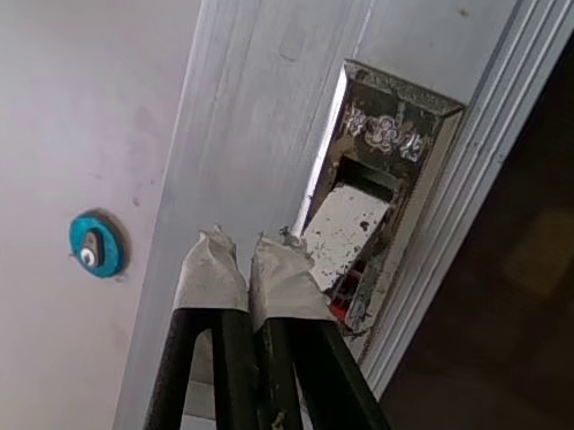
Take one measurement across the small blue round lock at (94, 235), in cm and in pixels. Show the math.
True size ≈ 5.2 cm
Opposite edges: (89, 211), (103, 277)
Size in the image = √((103 − 89)² + (277 − 211)²) = 67 px
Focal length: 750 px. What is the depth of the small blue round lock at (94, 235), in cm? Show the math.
Distance = focal length × true size / size in the image = 750 × 5.2 / 67 = 58.2 cm
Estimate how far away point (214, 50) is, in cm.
20.0
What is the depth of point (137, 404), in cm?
30.0
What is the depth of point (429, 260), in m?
0.181
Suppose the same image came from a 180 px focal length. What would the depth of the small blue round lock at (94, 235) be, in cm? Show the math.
Distance = focal length × true size / size in the image = 180 × 5.2 / 67 = 14.0 cm
